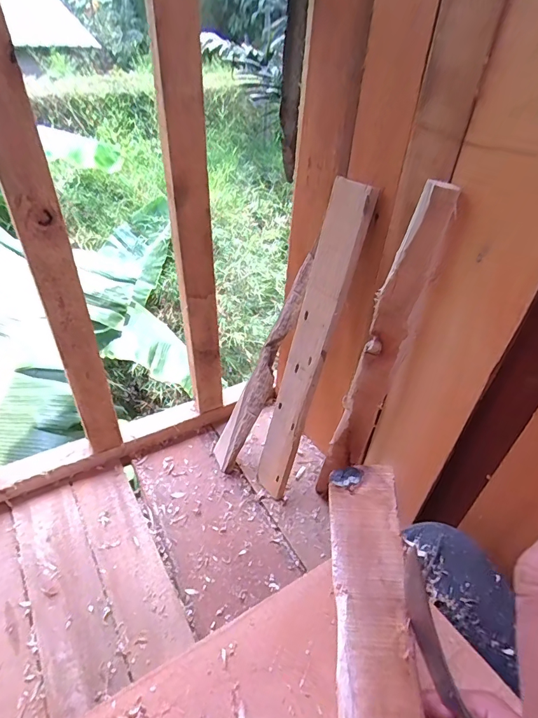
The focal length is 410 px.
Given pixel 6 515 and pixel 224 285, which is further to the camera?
pixel 224 285

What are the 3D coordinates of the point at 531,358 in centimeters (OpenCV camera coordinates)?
(30.5, -0.1, 47.7)

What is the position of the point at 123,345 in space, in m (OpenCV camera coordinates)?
(-0.567, -0.053, 1.602)

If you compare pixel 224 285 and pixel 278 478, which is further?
pixel 224 285

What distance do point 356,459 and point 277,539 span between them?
183 mm

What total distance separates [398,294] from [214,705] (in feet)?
1.396

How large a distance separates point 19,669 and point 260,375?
1.629 feet

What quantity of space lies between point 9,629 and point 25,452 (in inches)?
30.76

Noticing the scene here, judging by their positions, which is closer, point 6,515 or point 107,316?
point 6,515

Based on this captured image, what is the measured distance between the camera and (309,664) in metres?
0.354

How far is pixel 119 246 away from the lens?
2614 mm

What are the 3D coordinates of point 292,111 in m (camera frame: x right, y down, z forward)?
(0.038, -0.407, 0.674)

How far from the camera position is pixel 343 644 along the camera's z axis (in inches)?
12.12

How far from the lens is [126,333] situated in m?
1.630

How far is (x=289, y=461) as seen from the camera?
26.48 inches

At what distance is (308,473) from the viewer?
2.492 ft

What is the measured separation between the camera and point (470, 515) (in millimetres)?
527

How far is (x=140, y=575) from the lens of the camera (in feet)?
1.990

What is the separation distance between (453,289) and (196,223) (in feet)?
1.194

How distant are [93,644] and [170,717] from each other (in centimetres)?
29.1

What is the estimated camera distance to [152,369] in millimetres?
1660

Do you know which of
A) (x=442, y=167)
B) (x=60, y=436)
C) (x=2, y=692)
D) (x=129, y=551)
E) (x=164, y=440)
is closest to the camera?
(x=442, y=167)

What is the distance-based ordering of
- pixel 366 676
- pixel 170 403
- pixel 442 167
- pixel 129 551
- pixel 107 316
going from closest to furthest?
pixel 366 676, pixel 442 167, pixel 129 551, pixel 107 316, pixel 170 403
